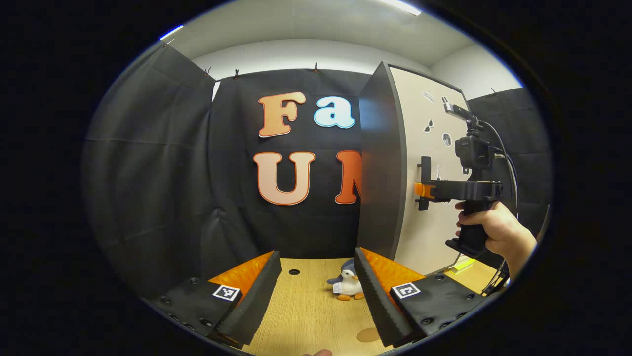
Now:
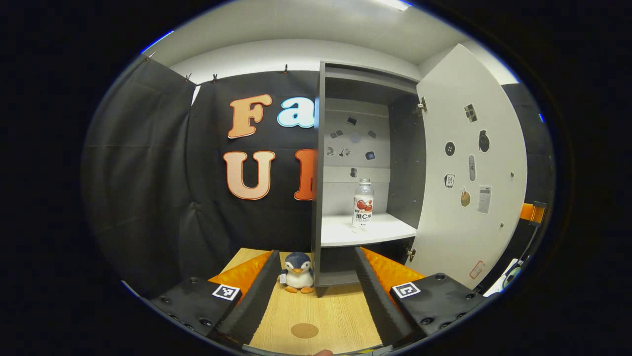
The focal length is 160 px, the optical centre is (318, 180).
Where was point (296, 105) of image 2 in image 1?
[332, 104]
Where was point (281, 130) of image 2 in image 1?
[319, 130]
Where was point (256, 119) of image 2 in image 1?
[291, 118]
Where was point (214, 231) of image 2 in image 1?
[240, 241]
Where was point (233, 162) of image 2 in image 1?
[266, 164]
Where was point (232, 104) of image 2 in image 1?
[261, 100]
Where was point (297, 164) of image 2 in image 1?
[338, 166]
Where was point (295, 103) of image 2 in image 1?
[330, 102]
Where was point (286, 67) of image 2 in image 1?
[316, 65]
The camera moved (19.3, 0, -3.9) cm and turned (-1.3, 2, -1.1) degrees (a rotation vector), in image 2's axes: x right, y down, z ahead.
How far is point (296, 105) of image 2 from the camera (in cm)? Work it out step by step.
Match in image 1: (332, 104)
Lens distortion: too large to triangulate
Estimated depth ≈ 85.2 cm
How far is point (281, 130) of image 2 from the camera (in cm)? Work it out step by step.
Match in image 1: (319, 130)
Lens distortion: too large to triangulate
Estimated depth ≈ 85.0 cm
